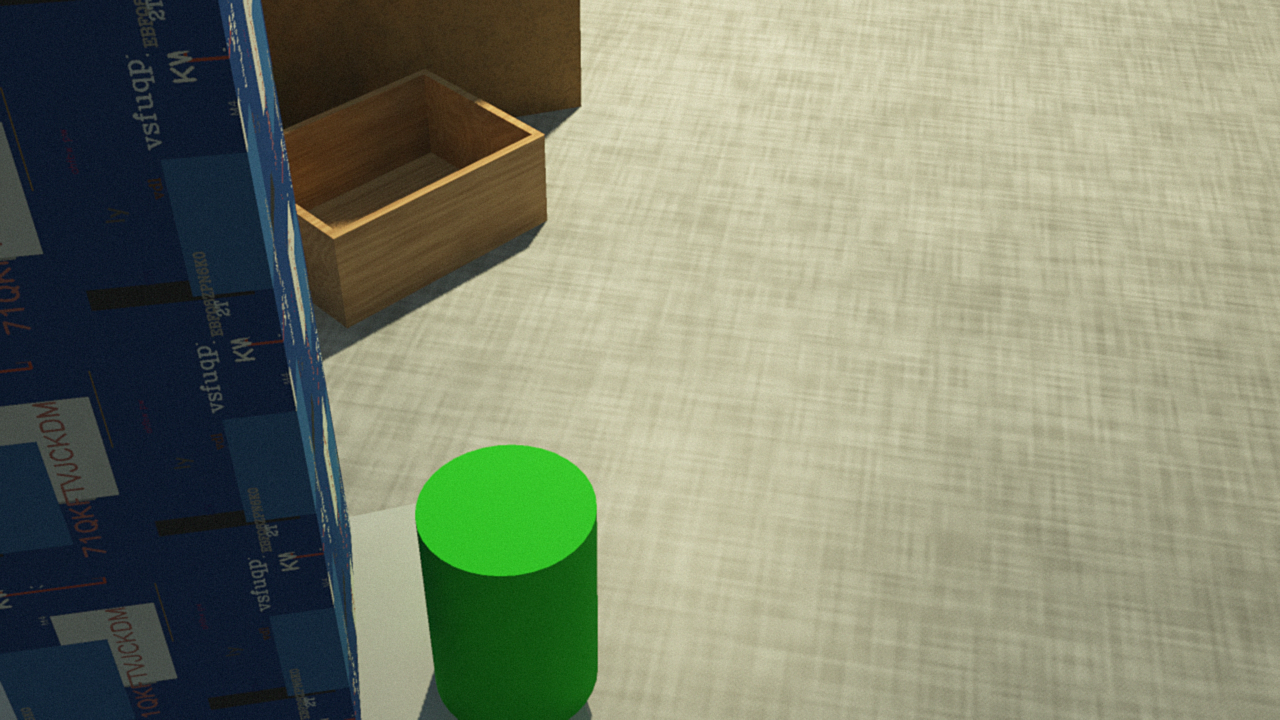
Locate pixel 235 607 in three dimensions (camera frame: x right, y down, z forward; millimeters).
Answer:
(-78, 48, 273)

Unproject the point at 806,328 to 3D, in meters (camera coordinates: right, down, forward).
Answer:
(0.069, -0.013, 0.584)

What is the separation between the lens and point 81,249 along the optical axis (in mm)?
216

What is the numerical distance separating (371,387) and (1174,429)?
0.310 meters

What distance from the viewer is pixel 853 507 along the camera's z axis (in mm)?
506

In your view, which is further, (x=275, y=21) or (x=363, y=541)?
(x=275, y=21)

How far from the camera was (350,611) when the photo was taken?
12.81 inches

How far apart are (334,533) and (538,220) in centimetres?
35.0

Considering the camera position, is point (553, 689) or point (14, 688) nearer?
point (14, 688)

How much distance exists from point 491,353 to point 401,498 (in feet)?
0.281

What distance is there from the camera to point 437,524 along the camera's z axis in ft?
0.962

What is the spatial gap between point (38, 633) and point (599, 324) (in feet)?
1.110

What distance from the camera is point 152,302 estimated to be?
225mm

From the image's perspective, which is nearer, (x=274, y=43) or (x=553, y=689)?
(x=553, y=689)

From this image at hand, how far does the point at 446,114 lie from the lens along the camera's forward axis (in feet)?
2.145

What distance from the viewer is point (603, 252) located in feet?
2.045

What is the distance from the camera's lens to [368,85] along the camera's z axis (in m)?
0.672
